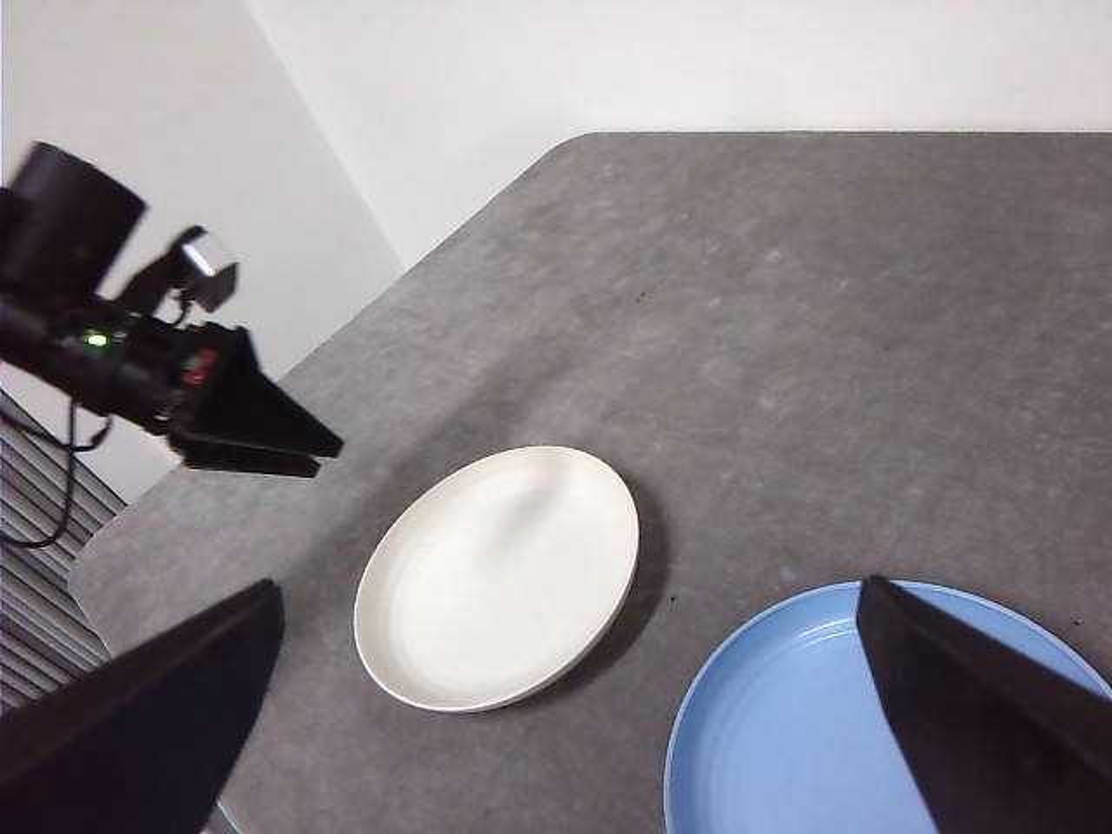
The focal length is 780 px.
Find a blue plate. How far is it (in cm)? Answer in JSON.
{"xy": [782, 747], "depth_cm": 37.8}
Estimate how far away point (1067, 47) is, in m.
0.623
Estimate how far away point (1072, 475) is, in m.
0.435
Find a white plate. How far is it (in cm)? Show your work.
Pixel: (499, 577)
Endpoints: (387, 691), (610, 467)
Size in the image = sqrt((610 - 387)^2 + (691 - 467)^2) = 316 px
Actual size: about 19.9 cm
Distance from the camera = focal length * actual size / size in the image = 780 * 19.9 / 316 = 49.1 cm
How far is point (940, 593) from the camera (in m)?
0.390
